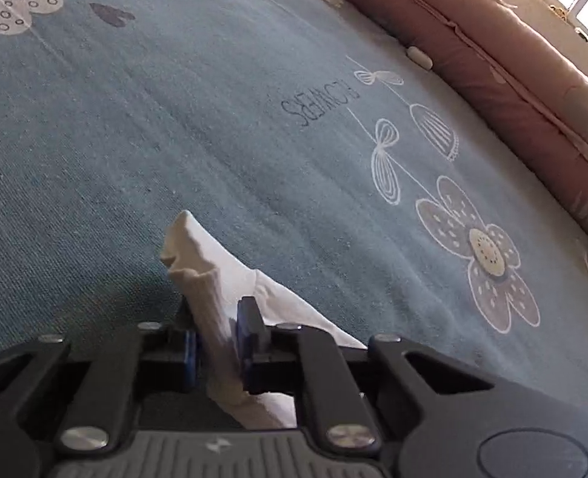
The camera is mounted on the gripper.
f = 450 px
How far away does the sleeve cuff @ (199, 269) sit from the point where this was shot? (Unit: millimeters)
152 millimeters, roughly.

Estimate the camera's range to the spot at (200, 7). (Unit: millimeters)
It's about 405 millimeters away.

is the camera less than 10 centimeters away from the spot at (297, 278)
no

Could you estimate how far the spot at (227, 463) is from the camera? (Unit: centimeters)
I'd estimate 6 centimeters.

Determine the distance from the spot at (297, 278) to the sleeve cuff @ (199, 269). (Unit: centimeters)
I'd say 10 centimeters.

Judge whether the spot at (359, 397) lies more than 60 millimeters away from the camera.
yes

